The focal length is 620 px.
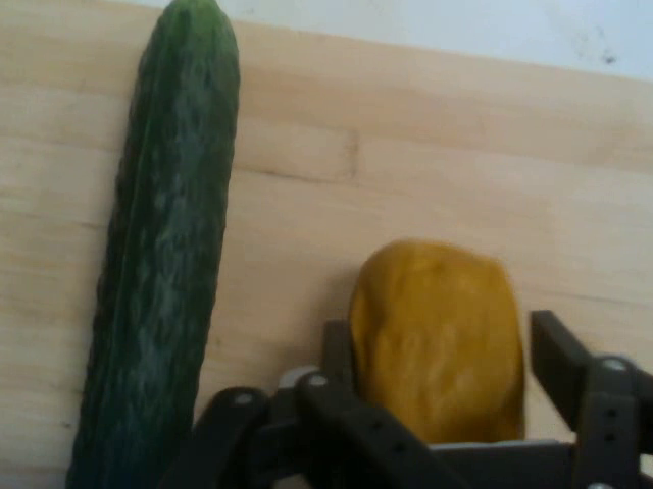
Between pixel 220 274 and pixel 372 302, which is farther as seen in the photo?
pixel 220 274

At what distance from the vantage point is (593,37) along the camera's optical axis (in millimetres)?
285

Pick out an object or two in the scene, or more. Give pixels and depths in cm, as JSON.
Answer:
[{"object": "fruit", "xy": [439, 296], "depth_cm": 17.1}, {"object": "board", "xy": [409, 154], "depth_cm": 25.7}, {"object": "cucumber", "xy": [162, 275], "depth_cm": 19.9}]

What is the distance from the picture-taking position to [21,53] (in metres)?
0.26

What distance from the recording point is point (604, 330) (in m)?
0.24

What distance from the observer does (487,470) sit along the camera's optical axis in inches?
4.16

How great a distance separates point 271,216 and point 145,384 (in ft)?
0.28

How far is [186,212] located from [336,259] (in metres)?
0.06

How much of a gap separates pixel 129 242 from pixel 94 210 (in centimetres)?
4.7

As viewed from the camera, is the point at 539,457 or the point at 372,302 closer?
the point at 539,457

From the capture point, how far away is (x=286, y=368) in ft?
0.75

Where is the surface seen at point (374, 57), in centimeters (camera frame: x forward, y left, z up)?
(27.0, -2.1, 8.1)

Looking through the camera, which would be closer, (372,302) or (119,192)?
(372,302)

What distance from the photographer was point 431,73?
26.9cm

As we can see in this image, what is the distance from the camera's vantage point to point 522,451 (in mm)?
110

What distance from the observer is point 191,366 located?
202mm

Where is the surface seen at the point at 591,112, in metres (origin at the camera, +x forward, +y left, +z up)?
(0.270, -0.114, 0.057)

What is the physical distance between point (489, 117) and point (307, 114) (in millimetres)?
78
